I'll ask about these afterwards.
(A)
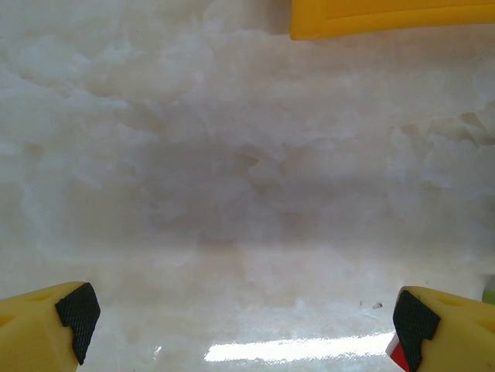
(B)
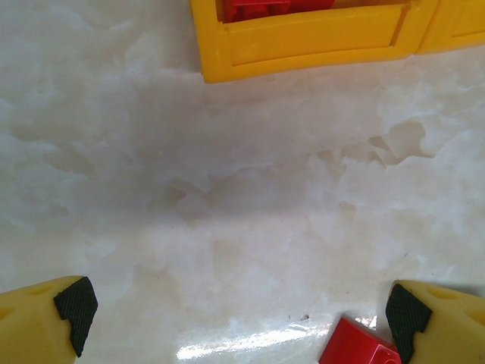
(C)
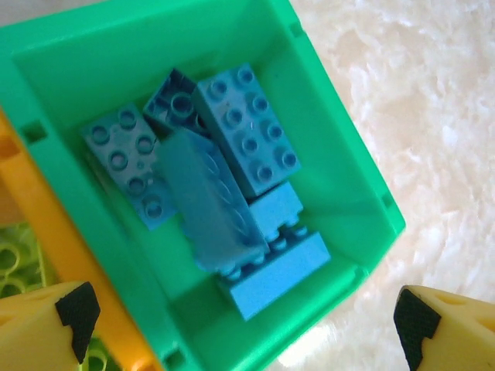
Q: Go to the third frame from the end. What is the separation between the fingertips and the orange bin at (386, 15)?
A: 14.5 centimeters
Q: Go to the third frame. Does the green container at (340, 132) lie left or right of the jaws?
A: Right
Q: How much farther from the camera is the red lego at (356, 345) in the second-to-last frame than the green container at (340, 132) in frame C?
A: 3.4 centimeters
